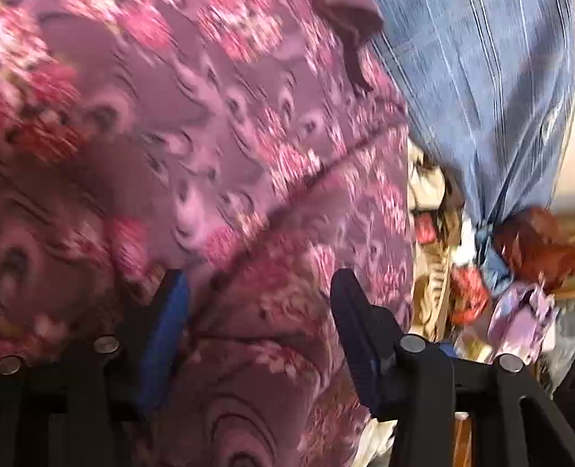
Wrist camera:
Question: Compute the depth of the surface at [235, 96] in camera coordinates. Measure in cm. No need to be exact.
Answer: 17 cm from the camera.

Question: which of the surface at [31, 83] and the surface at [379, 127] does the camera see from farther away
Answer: The surface at [379, 127] is further away.

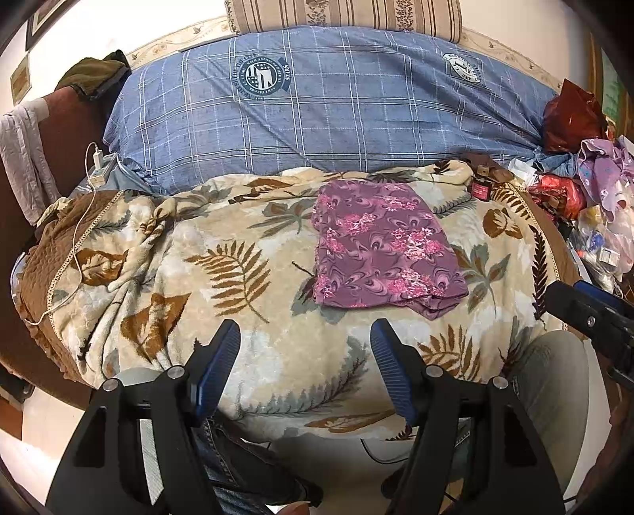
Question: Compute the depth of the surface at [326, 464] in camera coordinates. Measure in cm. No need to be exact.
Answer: 46 cm from the camera.

